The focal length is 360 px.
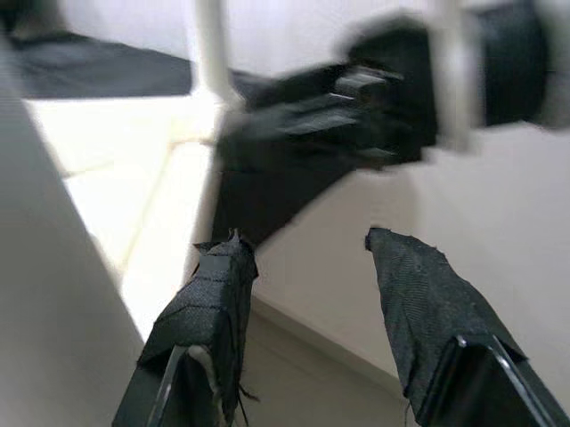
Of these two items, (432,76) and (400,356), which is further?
(432,76)

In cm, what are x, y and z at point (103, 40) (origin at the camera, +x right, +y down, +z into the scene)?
(-42.2, -40.1, 82.9)

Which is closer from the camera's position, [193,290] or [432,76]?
[193,290]

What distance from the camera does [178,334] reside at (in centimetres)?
6.5

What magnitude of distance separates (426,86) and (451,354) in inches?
3.88

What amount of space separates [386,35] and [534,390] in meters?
0.115

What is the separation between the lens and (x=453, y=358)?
6.2cm

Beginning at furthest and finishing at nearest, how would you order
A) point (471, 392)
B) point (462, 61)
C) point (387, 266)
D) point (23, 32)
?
point (23, 32)
point (462, 61)
point (387, 266)
point (471, 392)

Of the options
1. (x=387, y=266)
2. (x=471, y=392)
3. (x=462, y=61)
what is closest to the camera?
(x=471, y=392)

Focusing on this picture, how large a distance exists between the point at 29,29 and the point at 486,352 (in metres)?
1.169

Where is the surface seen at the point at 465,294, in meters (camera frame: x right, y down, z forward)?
(0.035, 0.016, 0.070)

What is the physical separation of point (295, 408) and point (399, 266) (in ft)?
2.773

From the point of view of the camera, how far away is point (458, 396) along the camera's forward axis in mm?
65

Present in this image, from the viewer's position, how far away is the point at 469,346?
0.061 m

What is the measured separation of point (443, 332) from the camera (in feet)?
0.214

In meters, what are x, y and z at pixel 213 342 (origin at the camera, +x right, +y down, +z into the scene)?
(-0.013, 0.023, 0.064)

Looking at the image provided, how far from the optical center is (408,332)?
0.254 ft

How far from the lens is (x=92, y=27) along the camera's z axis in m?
0.850

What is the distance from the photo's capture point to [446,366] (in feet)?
0.209

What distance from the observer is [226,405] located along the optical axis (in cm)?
7.1

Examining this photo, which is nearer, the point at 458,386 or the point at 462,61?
the point at 458,386

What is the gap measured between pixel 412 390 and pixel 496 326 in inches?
0.88
